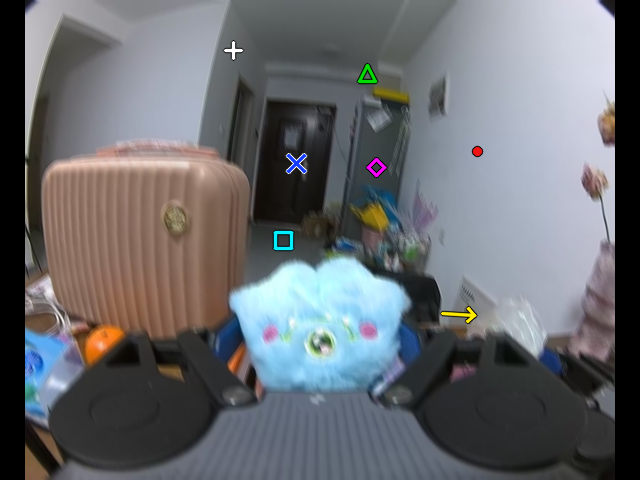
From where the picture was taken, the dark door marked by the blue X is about 4.35 m away.
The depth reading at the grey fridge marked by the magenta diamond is 2.67 m.
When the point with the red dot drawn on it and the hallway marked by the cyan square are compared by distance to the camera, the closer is the point with the red dot drawn on it.
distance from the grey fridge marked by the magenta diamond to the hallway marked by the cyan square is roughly 1.67 m
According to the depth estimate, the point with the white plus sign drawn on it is 2.34 m from the camera.
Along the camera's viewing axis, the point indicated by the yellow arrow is 1.11 m out.
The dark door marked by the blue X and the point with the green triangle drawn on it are 1.88 m apart.
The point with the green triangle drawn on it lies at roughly 3.62 m from the camera.
